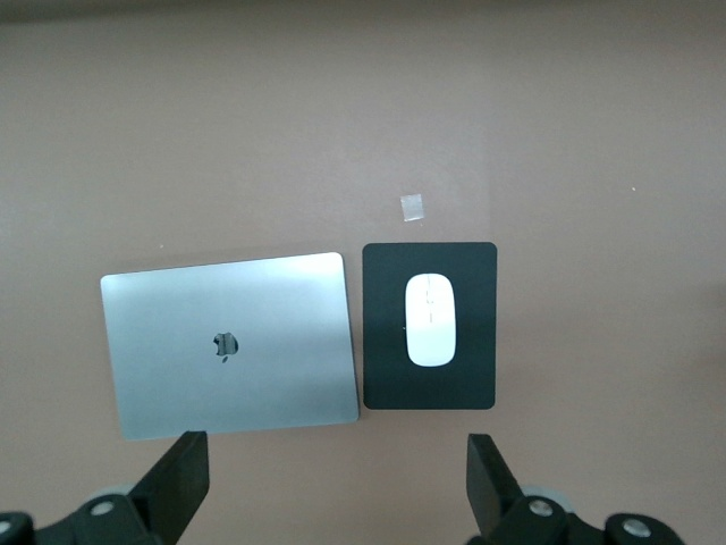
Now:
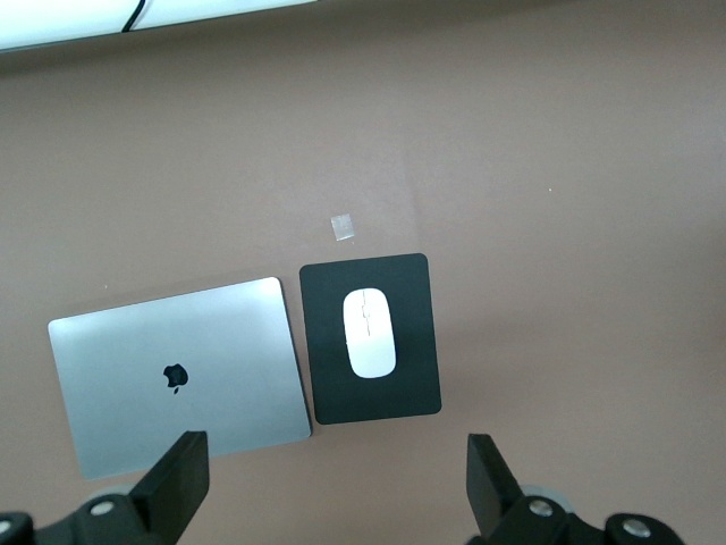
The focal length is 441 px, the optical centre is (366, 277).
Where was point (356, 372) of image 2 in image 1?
[412, 359]
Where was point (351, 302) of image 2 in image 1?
[414, 286]
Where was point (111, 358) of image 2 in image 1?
[162, 320]
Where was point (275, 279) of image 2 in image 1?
[337, 255]
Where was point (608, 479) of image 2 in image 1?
[659, 494]
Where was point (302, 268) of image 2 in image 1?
[366, 246]
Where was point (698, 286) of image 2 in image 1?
out of view
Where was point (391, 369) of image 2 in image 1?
[449, 359]
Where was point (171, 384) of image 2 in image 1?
[220, 353]
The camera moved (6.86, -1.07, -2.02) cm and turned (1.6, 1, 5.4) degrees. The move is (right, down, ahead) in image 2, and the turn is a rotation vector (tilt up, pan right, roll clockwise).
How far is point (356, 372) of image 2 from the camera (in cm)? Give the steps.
Match in image 1: (412, 359)
Lens distortion: small
With the camera's turn undone = (412, 359) rotated by (-1.6, -1, -5.4) degrees = (413, 367)
Shift in x = 413 - 356 = 57 px
Pixels from centre = 413 - 366 = 47 px
Depth = (focal length * move right - pixels from centre * move ahead) / shift = (441 * 6.86 - 47 * (-2.02)) / 57 = (3025.26 - (-94.94)) / 57 = 3120.2 / 57 = 54.7 cm
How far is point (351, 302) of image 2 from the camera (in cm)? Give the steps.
Match in image 1: (414, 286)
Lens distortion: small
With the camera's turn undone = (414, 286) rotated by (-1.6, -1, -5.4) degrees = (407, 294)
Shift in x = 407 - 351 = 56 px
Pixels from centre = 407 - 366 = 41 px
Depth = (focal length * move right - pixels from centre * move ahead) / shift = (441 * 6.86 - 41 * (-2.02)) / 56 = (3025.26 - (-82.82)) / 56 = 3108.08 / 56 = 55.5 cm
